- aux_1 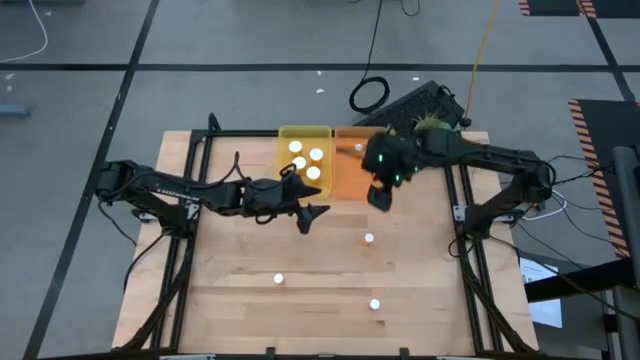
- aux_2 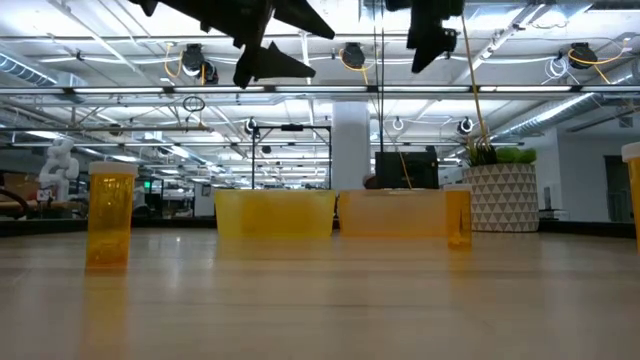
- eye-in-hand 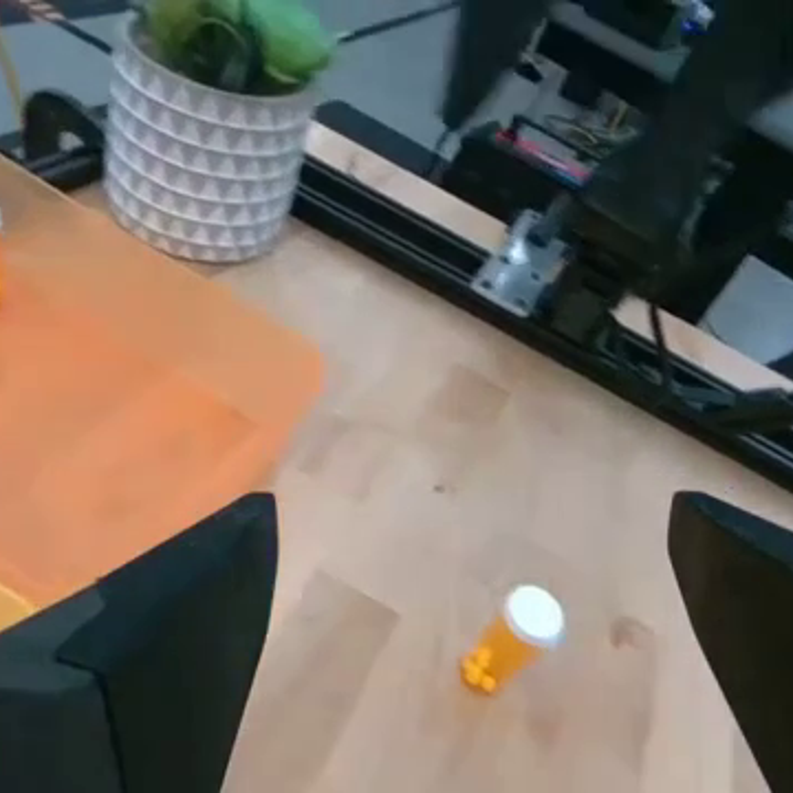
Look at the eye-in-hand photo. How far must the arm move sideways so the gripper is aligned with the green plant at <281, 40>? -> 9.4 centimeters to the left
